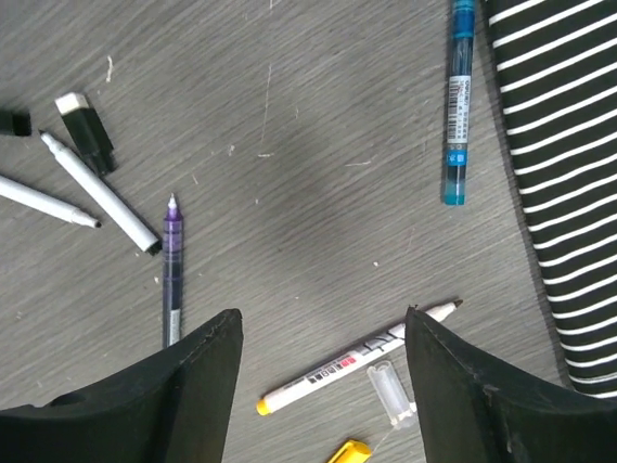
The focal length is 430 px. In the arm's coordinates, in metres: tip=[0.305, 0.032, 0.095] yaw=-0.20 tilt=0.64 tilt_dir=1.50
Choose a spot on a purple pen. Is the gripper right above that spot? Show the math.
Purple pen: at (174, 217)
Going straight down, the gripper lands at: (337, 261)
Gap right in the image: about -0.087 m
Gap up in the image: about 0.024 m
Image right, in the arm's axes = (cos(yaw), sin(yaw)) = (cos(-0.20), sin(-0.20)) = (0.980, -0.199)
Image up, in the arm's axes = (-sin(yaw), cos(yaw)) = (0.199, 0.980)
Move = gap right * image right + gap up * image up = -0.087 * (0.980, -0.199) + 0.024 * (0.199, 0.980) = (-0.080, 0.041) m
Target = tip + move = (0.305, 0.032) + (-0.080, 0.041) = (0.225, 0.073) m
Length of the move = sqrt((-0.080)^2 + 0.041^2) = 0.090 m
Lined up (within 0.02 m)? 0.090 >= 0.02, so no
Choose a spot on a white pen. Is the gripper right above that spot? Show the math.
White pen: at (108, 201)
Going straight down, the gripper lands at: (337, 261)
Gap right in the image: about -0.121 m
Gap up in the image: about 0.034 m
Image right, in the arm's axes = (cos(yaw), sin(yaw)) = (cos(-0.20), sin(-0.20)) = (0.980, -0.199)
Image up, in the arm's axes = (-sin(yaw), cos(yaw)) = (0.199, 0.980)
Move = gap right * image right + gap up * image up = -0.121 * (0.980, -0.199) + 0.034 * (0.199, 0.980) = (-0.112, 0.057) m
Target = tip + move = (0.305, 0.032) + (-0.112, 0.057) = (0.193, 0.089) m
Length of the move = sqrt((-0.112)^2 + 0.057^2) = 0.126 m
Lined up (within 0.02 m)? 0.126 >= 0.02, so no
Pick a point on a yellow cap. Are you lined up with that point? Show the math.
Yellow cap: at (355, 452)
Going straight down, the gripper lands at: (337, 261)
Gap right in the image: about 0.010 m
Gap up in the image: about -0.115 m
Image right, in the arm's axes = (cos(yaw), sin(yaw)) = (cos(-0.20), sin(-0.20)) = (0.980, -0.199)
Image up, in the arm's axes = (-sin(yaw), cos(yaw)) = (0.199, 0.980)
Move = gap right * image right + gap up * image up = 0.010 * (0.980, -0.199) + (-0.115) * (0.199, 0.980) = (-0.013, -0.115) m
Target = tip + move = (0.305, 0.032) + (-0.013, -0.115) = (0.292, -0.083) m
Length of the move = sqrt((-0.013)^2 + (-0.115)^2) = 0.116 m
Lined up (within 0.02 m)? 0.116 >= 0.02, so no
